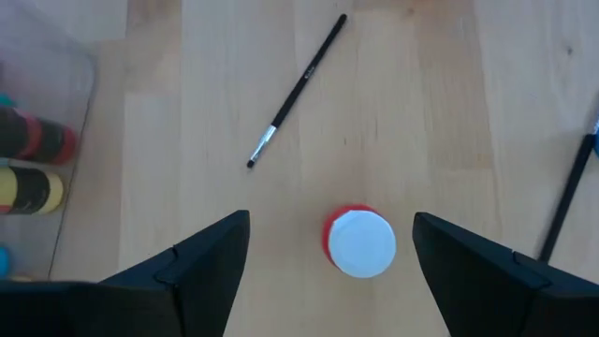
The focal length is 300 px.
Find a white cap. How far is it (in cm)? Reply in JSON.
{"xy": [360, 237], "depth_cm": 12.3}
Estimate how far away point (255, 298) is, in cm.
21.7
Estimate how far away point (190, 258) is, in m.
0.068
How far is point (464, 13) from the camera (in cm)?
23.3
